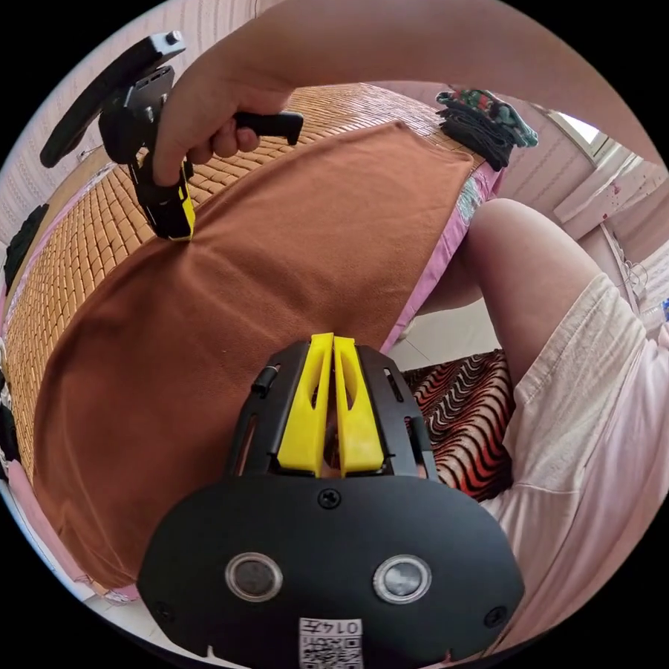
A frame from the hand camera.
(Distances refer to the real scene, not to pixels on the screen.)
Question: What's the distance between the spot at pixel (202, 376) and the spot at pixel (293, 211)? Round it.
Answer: 17 cm

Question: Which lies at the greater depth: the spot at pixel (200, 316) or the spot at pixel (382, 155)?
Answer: The spot at pixel (382, 155)

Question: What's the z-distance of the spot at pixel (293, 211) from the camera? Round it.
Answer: 18 cm

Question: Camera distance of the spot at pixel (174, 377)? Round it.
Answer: 13 cm

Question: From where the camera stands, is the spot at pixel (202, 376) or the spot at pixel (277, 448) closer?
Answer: The spot at pixel (277, 448)

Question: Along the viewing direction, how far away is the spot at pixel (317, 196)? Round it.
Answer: 20 cm

